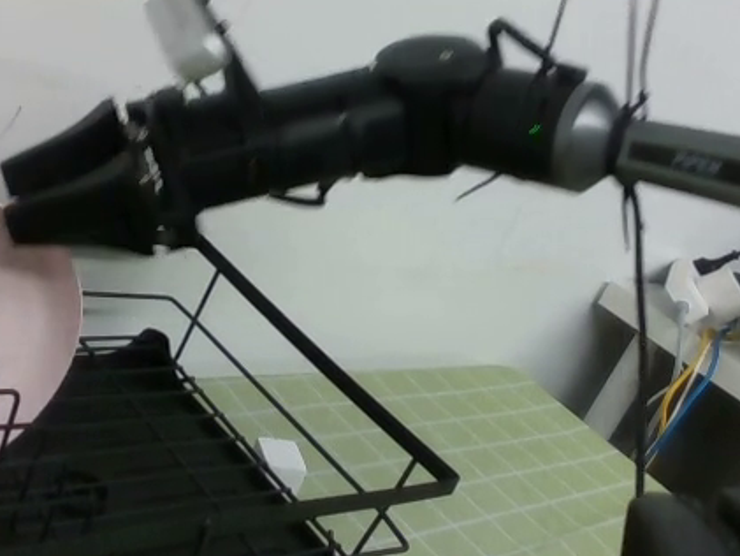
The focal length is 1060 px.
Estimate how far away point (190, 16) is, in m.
0.487
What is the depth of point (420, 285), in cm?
108.9
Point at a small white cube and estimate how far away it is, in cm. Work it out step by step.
Pixel: (283, 458)
Edges: (264, 438), (303, 476)
Span in pixels = √((303 − 264)² + (476 − 438)²) = 54 px
Actual span ≈ 4.2 cm
Distance = focal length × actual span ÷ span in pixels = 1060 × 4.2 ÷ 54 = 82.4 cm
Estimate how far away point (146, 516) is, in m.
0.679
